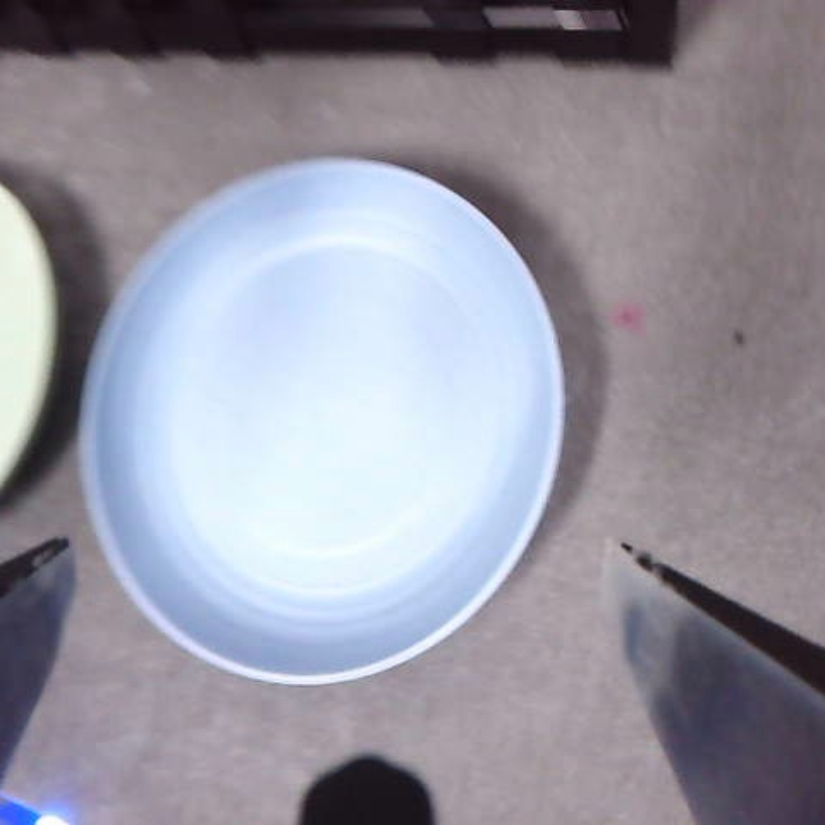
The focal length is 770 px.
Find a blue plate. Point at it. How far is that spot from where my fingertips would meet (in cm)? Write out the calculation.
Where the fingertips would meet: pixel (356, 559), depth ≈ 13.4 cm
Blue plate: pixel (323, 415), depth ≈ 31.9 cm
Forward = object depth - fingertip depth = 31.9 - 13.4 = 18.5 cm
Right of the fingertips ≈ -1.4 cm
Down from the fingertips ≈ -2.4 cm
Distance = √(forward² + right² + down²) = √(18.5² + (-1.4)² + (-2.4)²) = 18.7 cm
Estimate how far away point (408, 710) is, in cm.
29.2
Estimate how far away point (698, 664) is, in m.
0.11
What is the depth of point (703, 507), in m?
0.26
